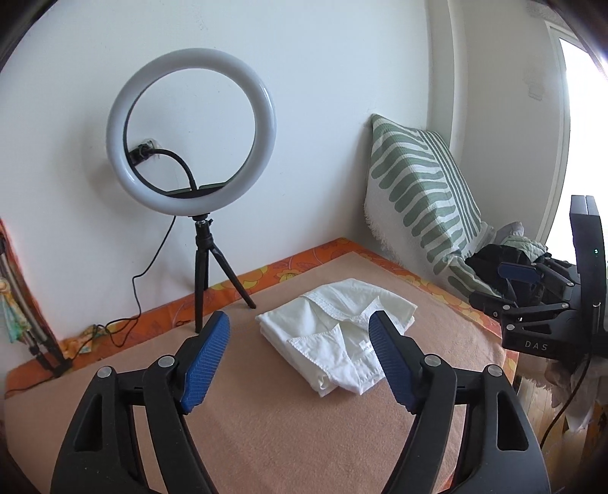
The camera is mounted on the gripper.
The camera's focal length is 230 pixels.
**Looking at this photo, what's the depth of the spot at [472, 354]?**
Looking through the camera, the spot at [472, 354] is about 341 millimetres away.

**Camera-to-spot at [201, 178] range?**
Relative to the camera, the spot at [201, 178] sits at a depth of 404 millimetres.

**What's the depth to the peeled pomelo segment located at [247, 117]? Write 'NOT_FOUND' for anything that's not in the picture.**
NOT_FOUND

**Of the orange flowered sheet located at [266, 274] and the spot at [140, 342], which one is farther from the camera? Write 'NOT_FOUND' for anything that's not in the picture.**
In this photo, of the spot at [140, 342] and the orange flowered sheet located at [266, 274], the more distant one is the orange flowered sheet located at [266, 274].

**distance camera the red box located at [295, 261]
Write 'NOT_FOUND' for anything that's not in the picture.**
NOT_FOUND

